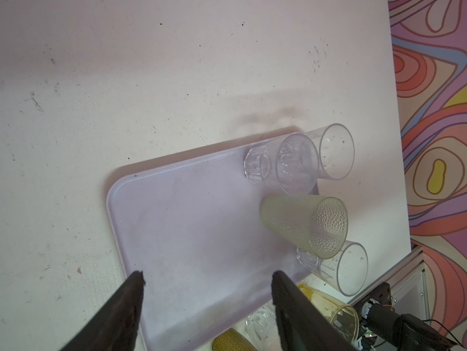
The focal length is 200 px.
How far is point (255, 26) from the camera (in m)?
0.351
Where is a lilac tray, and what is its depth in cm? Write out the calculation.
Position in the image: (191, 233)
Endpoints: (184, 161), (230, 326)
Size in the image = √((230 - 184)² + (326 - 161)²) = 171 px
Actual size ≈ 27.1 cm
Distance = focal length × actual size / size in the image = 200 × 27.1 / 171 = 31.7 cm
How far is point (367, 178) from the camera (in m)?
0.491
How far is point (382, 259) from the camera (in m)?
0.526
